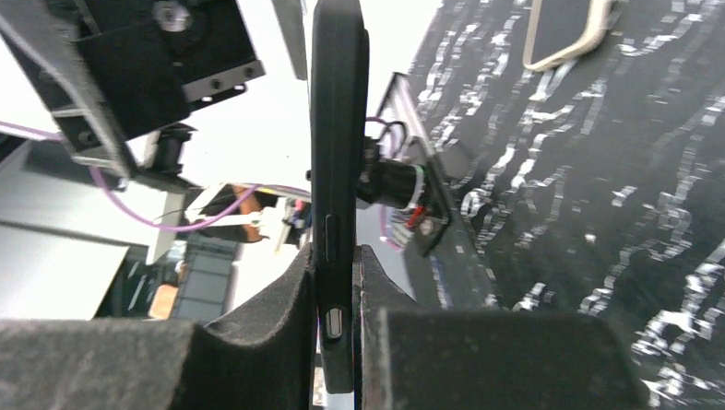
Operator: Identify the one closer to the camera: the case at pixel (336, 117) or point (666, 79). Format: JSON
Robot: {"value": "case at pixel (336, 117)"}
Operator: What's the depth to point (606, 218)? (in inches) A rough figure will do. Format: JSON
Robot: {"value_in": 10}
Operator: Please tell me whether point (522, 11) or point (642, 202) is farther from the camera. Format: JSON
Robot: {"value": "point (522, 11)"}
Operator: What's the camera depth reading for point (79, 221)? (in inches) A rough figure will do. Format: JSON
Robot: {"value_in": 114}
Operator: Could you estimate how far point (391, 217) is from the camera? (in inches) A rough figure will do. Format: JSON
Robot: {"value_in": 24}
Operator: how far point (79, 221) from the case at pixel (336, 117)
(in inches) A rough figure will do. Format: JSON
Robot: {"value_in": 137}
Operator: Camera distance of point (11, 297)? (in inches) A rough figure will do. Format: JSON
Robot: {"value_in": 96}
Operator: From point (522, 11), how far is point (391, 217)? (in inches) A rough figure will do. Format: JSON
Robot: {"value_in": 13}
